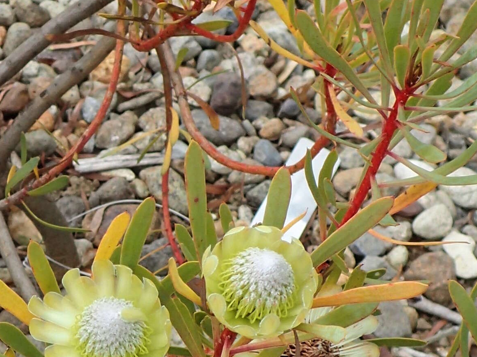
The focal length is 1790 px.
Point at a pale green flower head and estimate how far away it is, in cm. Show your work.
Position in the image: (102, 331)
Edges: (27, 308), (168, 346)
Size in the image = √((168 − 27)² + (346 − 308)²) = 146 px
Real size ≈ 3.5 cm
Distance from the camera = focal length × real size ÷ size in the image = 1790 × 3.5 ÷ 146 = 42.9 cm
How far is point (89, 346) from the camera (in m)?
0.42
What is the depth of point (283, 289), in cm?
41.3
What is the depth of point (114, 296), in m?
0.43
